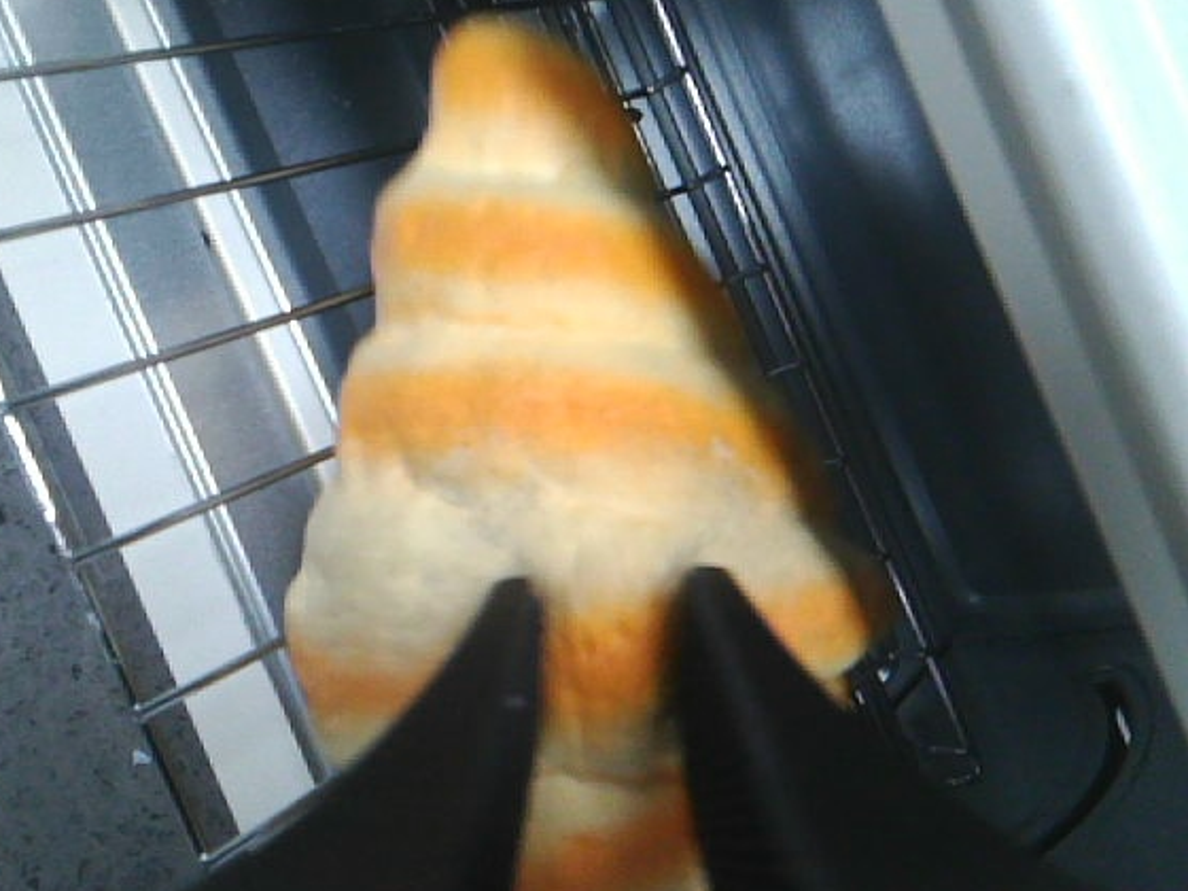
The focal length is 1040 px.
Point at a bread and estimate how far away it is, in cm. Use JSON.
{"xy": [558, 414], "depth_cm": 12.5}
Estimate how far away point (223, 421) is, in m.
0.198
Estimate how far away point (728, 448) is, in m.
0.131
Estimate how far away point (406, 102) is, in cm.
25.0
